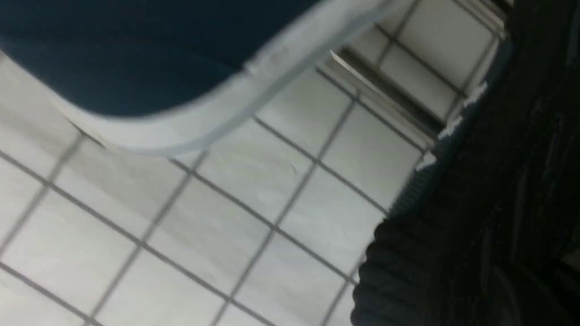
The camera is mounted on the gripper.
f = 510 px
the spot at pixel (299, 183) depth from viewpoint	26 cm
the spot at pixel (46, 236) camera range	24 cm
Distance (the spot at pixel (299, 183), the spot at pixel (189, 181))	5 cm
